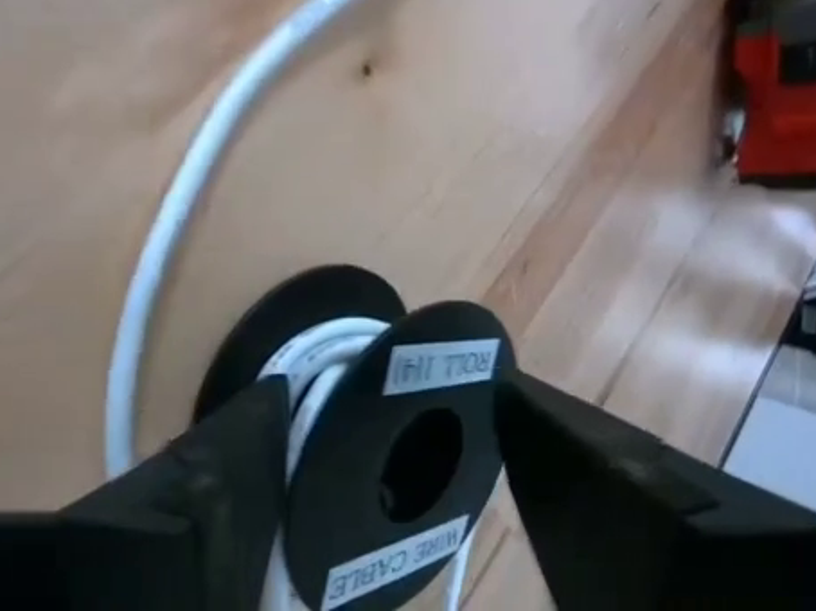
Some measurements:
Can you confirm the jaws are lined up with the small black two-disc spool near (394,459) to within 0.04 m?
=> yes
